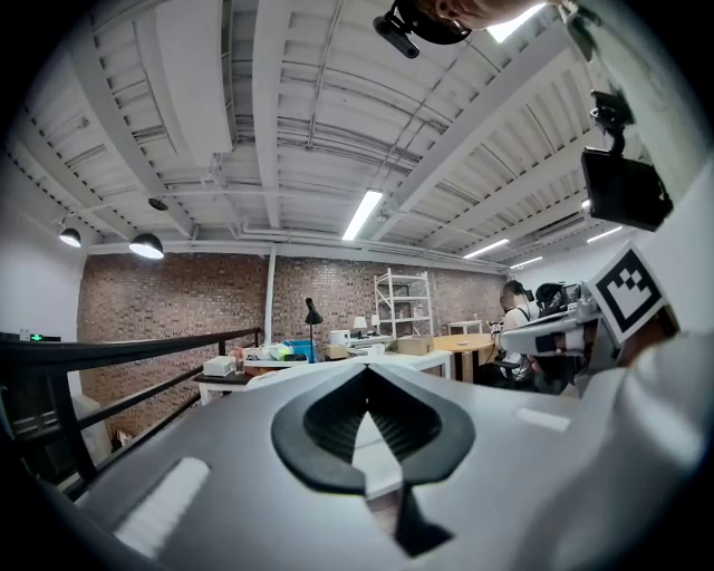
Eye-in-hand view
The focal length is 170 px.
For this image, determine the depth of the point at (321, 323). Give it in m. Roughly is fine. 3.13 metres.
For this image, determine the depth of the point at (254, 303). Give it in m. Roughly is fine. 2.80 metres.
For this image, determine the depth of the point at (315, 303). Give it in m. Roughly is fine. 3.19 metres.
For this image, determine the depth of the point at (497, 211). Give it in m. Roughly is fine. 2.38 metres.
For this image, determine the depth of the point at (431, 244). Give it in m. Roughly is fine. 3.91 metres.
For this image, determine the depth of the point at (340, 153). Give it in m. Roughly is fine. 1.72 metres.
